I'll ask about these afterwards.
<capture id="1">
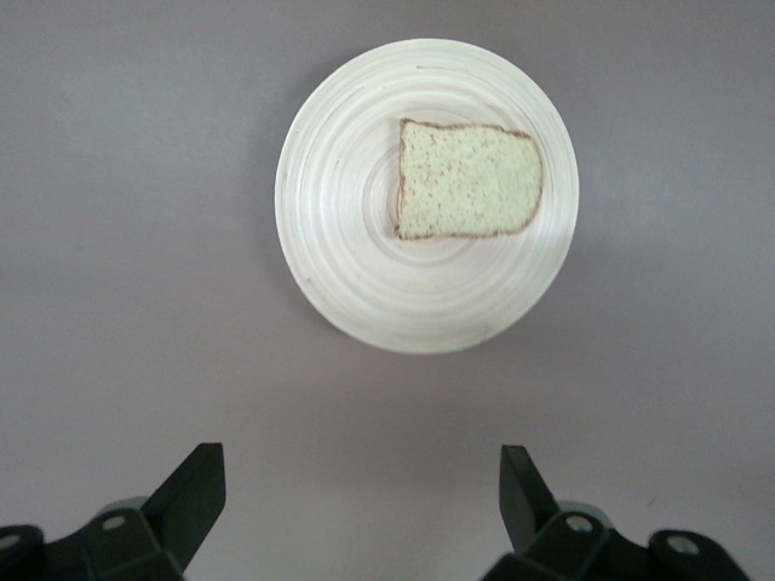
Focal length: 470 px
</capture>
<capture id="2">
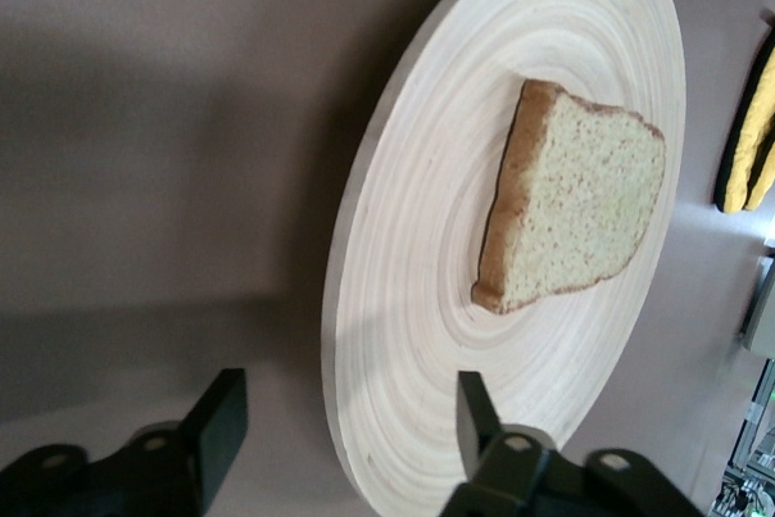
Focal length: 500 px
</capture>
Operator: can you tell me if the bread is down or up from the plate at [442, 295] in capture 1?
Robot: up
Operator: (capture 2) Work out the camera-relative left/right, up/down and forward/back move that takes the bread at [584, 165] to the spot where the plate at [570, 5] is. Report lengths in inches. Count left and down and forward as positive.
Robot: [+0.9, -2.7, -1.5]
